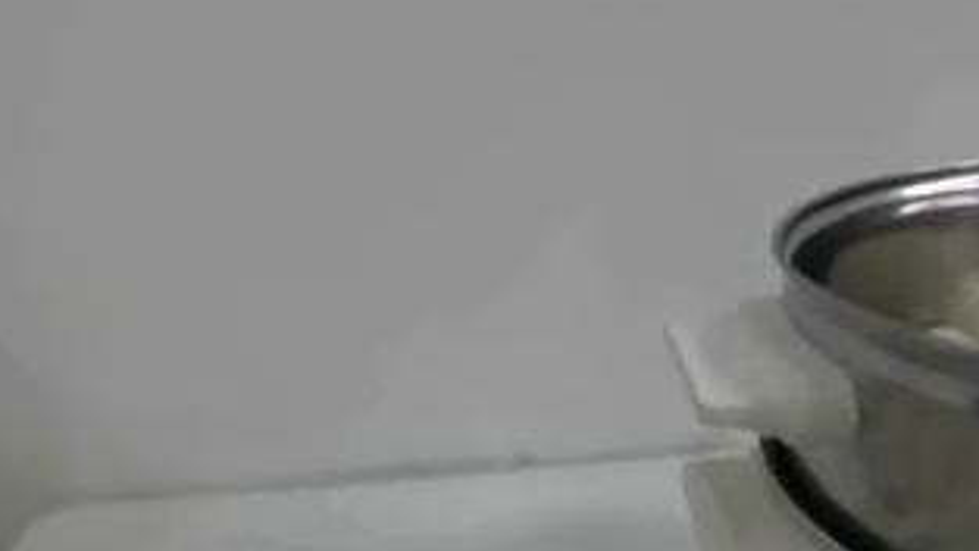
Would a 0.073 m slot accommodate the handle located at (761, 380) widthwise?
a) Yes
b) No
a)
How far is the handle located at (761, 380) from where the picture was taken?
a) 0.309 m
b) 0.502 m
a)
